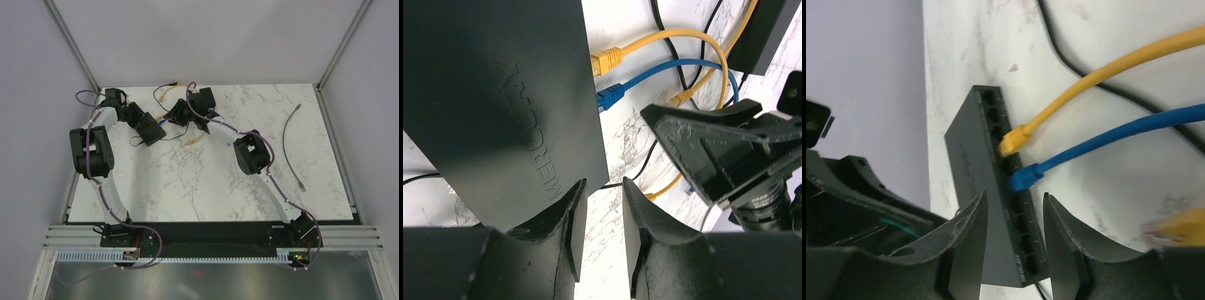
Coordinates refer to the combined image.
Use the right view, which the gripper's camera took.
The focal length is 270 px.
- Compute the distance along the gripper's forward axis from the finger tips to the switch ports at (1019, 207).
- approx. 0.022 m
